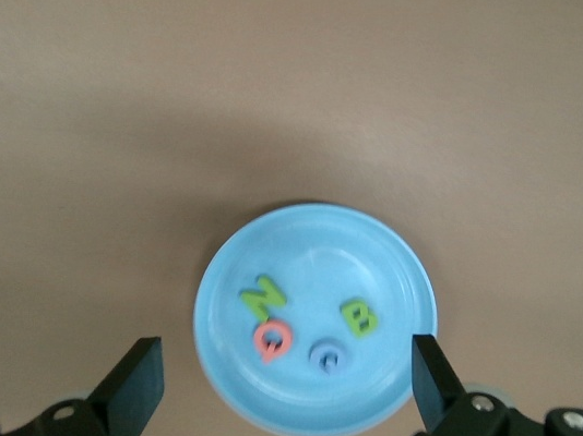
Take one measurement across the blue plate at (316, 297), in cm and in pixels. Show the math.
Physical span ≈ 19.9 cm
Opposite edges: (267, 428), (359, 211)
Span in the image = √((359 - 267)² + (428 - 211)²) = 236 px
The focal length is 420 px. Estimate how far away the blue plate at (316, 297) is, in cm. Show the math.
Distance = focal length · physical span / span in the image = 420 · 19.9 / 236 = 35.4 cm
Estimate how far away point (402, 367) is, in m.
0.35
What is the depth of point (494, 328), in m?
0.37
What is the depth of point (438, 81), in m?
0.35
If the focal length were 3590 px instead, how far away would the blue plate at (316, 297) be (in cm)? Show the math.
Distance = focal length · physical span / span in the image = 3590 · 19.9 / 236 = 302.7 cm
